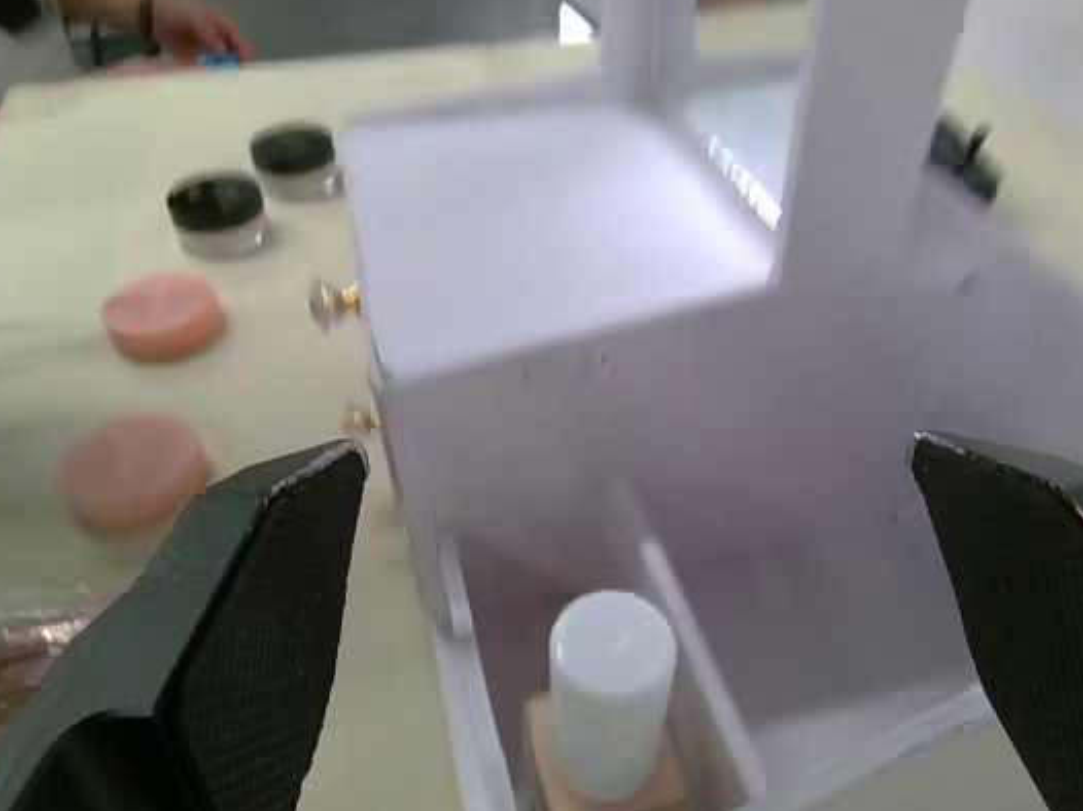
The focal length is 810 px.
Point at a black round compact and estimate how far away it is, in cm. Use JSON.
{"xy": [219, 208], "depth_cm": 45.5}
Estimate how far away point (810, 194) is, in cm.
19.2
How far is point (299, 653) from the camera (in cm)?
7.6
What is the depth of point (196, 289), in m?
0.41
